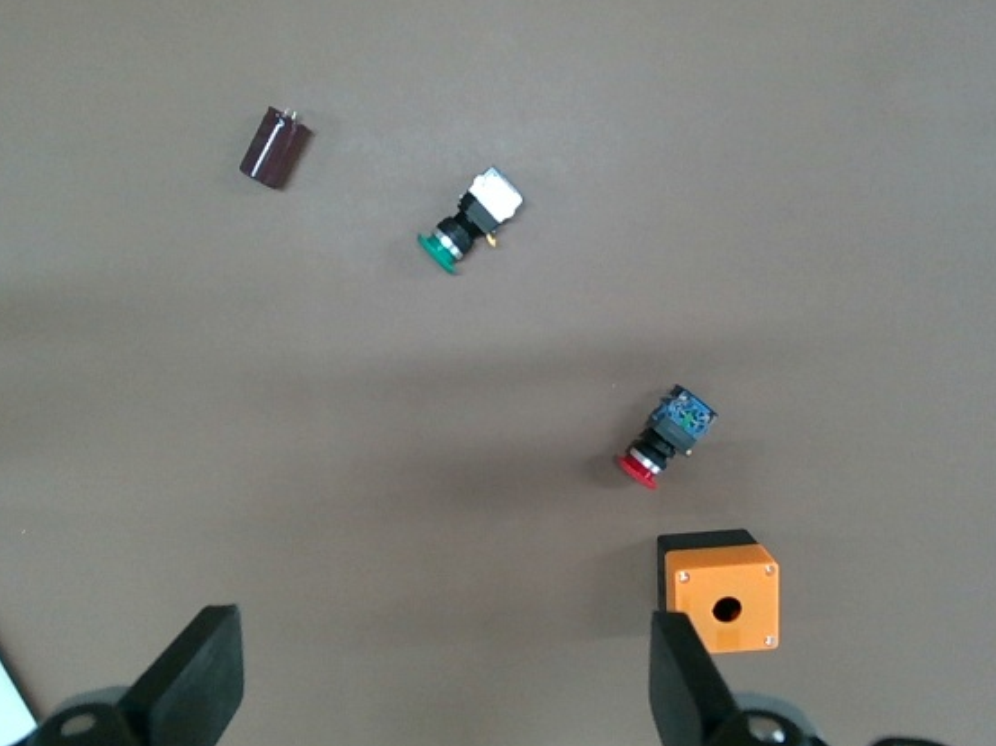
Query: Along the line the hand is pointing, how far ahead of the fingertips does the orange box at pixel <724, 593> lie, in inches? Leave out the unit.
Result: 13.2
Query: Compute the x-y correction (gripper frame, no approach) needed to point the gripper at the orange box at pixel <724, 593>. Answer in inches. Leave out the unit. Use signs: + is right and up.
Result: (7.2, -5.7)
